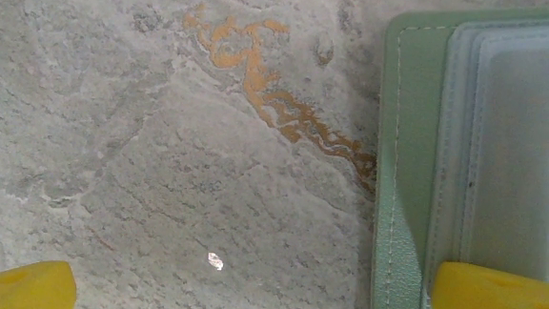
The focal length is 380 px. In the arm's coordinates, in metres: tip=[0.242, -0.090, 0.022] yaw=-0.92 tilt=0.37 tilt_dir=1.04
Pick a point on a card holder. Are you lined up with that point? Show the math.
Card holder: pixel (406, 152)
Spot straight below the gripper: (260, 264)
Offset right in the picture ≈ 0.035 m
Offset up in the picture ≈ 0.033 m
Picture right, in the arm's axes = (cos(yaw), sin(yaw)) = (cos(-0.92), sin(-0.92)) = (0.606, -0.796)
Picture up, in the arm's axes = (-sin(yaw), cos(yaw)) = (0.796, 0.606)
Move = offset right * picture right + offset up * picture up = 0.035 * (0.606, -0.796) + 0.033 * (0.796, 0.606) = (0.047, -0.008) m
Goal = tip + move = (0.242, -0.090) + (0.047, -0.008) = (0.289, -0.098) m
Length of the move = sqrt(0.047^2 + (-0.008)^2) = 0.048 m
Lined up (within 0.02 m)? 0.048 >= 0.02, so no
